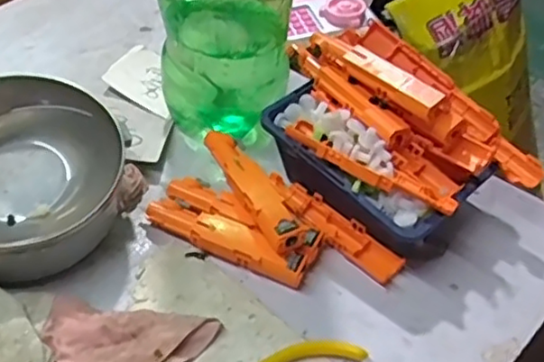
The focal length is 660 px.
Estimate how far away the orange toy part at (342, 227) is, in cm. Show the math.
Edges: (270, 178), (397, 274)
True span ≈ 11.5 cm
Span in the image = √((397 − 270)² + (274 − 178)²) = 159 px
Depth = focal length × true span ÷ span in the image = 660 × 11.5 ÷ 159 = 47.7 cm
